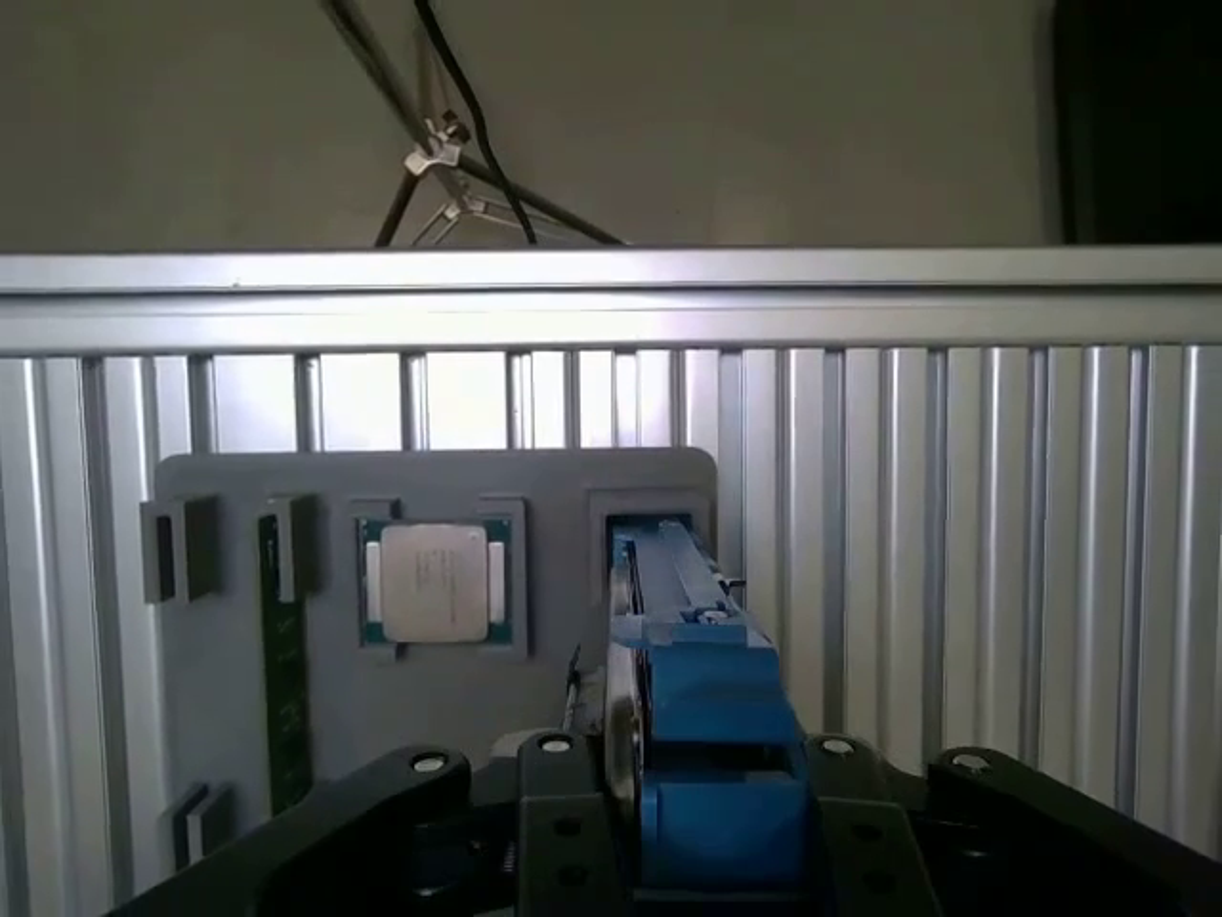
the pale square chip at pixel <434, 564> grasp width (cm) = 3.8
